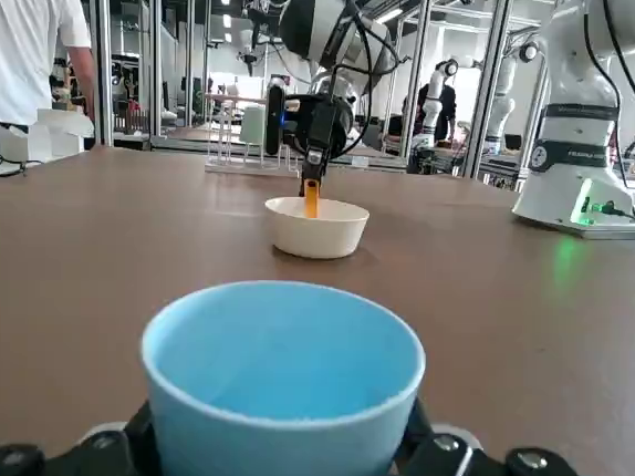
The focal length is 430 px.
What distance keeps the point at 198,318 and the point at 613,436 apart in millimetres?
227

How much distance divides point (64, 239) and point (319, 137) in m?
0.294

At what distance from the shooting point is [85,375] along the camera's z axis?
22.7 centimetres

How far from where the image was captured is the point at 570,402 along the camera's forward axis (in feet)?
0.820

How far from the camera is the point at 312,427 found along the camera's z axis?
0.286 feet

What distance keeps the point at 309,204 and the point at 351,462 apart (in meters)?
0.426

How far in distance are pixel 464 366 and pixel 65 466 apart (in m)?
0.240

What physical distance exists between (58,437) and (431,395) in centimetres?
18.9

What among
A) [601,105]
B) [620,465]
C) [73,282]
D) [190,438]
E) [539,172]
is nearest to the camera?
[190,438]

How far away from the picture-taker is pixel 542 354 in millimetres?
305

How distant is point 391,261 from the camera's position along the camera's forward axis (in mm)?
481

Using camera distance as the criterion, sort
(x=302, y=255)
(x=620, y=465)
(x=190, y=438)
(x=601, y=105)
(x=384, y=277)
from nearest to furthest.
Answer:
(x=190, y=438) → (x=620, y=465) → (x=384, y=277) → (x=302, y=255) → (x=601, y=105)

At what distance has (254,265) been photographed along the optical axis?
16.68 inches

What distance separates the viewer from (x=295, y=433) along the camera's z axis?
0.087 m

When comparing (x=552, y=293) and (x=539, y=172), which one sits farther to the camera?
(x=539, y=172)

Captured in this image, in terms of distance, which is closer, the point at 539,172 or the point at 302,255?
the point at 302,255

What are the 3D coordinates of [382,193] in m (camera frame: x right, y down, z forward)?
(0.143, -0.098, 0.955)

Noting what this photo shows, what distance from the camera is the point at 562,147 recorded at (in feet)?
2.406

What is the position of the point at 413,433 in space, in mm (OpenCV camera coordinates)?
(25, 50, 109)

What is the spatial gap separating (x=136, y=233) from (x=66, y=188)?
11.17 inches

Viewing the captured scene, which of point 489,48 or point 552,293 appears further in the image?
point 489,48

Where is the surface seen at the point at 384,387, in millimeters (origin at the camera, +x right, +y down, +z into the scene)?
(21, 48, 135)

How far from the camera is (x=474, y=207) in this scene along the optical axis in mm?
894
